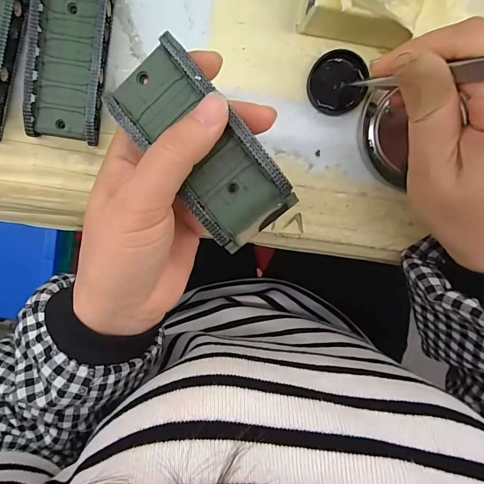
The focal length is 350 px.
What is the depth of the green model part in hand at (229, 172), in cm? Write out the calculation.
Opposite edges: (137, 67), (268, 226)
Real span ≈ 9.7 cm
Span in the image = √((268 - 137)² + (226 - 67)²) = 206 px
Distance = focal length × real span / span in the image = 350 × 9.7 / 206 = 16.5 cm
